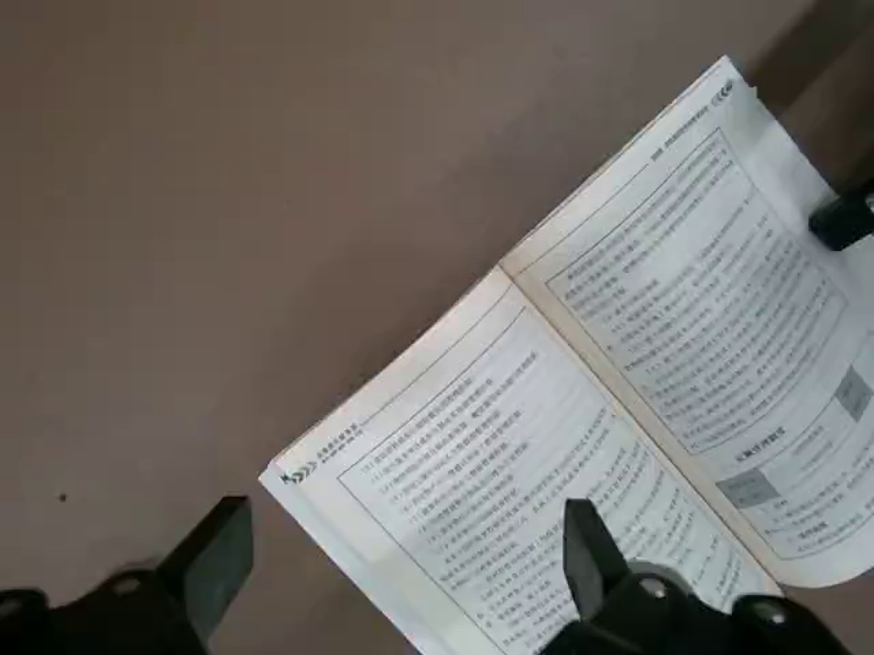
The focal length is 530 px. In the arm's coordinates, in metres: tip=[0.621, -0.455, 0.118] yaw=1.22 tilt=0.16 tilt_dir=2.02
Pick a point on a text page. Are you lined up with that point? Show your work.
Text page: pixel (432, 485)
Spot straight below the gripper: (403, 445)
Offset right in the picture: about 0.013 m
Offset up in the picture: about -0.019 m
Picture right, in the arm's axes = (cos(yaw), sin(yaw)) = (cos(1.22), sin(1.22)) = (0.344, 0.939)
Picture up, in the arm's axes = (-sin(yaw), cos(yaw)) = (-0.939, 0.344)
Move = offset right * picture right + offset up * picture up = 0.013 * (0.344, 0.939) + (-0.019) * (-0.939, 0.344) = (0.022, 0.006) m
Goal = tip + move = (0.621, -0.455) + (0.022, 0.006) = (0.643, -0.449) m
Distance to move = sqrt(0.022^2 + 0.006^2) = 0.023 m
Lined up (within 0.02 m)? 0.023 >= 0.02, so no
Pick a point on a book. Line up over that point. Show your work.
Book: pixel (660, 360)
Spot straight below the gripper: (403, 445)
Offset right in the picture: about 0.124 m
Offset up in the picture: about 0.036 m
Picture right, in the arm's axes = (cos(yaw), sin(yaw)) = (cos(1.22), sin(1.22)) = (0.344, 0.939)
Picture up, in the arm's axes = (-sin(yaw), cos(yaw)) = (-0.939, 0.344)
Move = offset right * picture right + offset up * picture up = 0.124 * (0.344, 0.939) + 0.036 * (-0.939, 0.344) = (0.009, 0.129) m
Goal = tip + move = (0.621, -0.455) + (0.009, 0.129) = (0.630, -0.326) m
Distance to move = sqrt(0.009^2 + 0.129^2) = 0.129 m
Lined up to begin with (within 0.02 m)? 0.129 >= 0.02, so no
